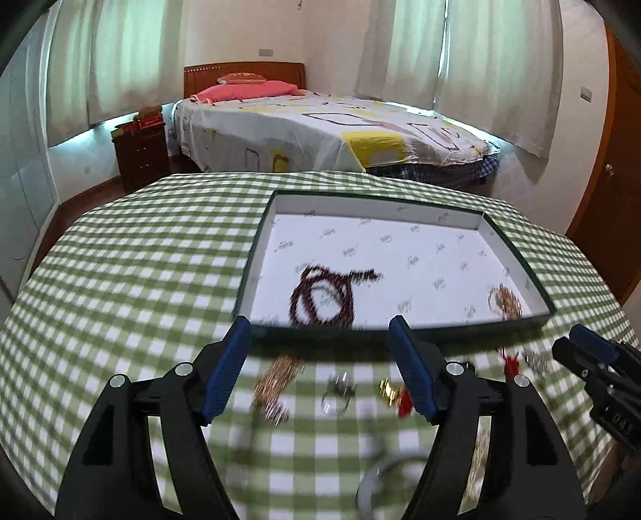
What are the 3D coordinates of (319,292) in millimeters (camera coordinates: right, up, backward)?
(-2, -32, -231)

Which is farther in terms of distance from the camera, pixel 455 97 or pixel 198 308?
pixel 455 97

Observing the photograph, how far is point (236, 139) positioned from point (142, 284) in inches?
30.86

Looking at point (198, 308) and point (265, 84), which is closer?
point (198, 308)

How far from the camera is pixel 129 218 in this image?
0.32 meters

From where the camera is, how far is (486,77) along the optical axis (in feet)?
3.26

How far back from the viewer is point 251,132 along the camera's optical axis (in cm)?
73.4

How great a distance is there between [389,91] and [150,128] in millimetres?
1905

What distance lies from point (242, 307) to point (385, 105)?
1897 millimetres

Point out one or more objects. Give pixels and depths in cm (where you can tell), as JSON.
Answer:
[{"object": "bed", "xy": [341, 132], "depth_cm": 50.8}, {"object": "dark red bead necklace", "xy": [321, 298]}, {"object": "nightstand", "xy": [140, 156], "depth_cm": 144.3}, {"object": "silver ring", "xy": [340, 391]}, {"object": "gold chain", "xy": [507, 302]}, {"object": "shallow white-lined tray", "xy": [361, 208], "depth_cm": 33.5}]

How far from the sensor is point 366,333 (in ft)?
0.55

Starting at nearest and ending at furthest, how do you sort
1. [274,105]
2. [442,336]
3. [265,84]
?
[442,336], [274,105], [265,84]

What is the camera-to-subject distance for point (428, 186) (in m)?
0.53

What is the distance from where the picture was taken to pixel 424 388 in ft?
0.23

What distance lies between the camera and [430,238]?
0.32m

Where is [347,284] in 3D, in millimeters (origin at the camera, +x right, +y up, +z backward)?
(26, -25, -241)

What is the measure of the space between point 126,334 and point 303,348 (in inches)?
6.63

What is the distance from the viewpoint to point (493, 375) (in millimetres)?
164
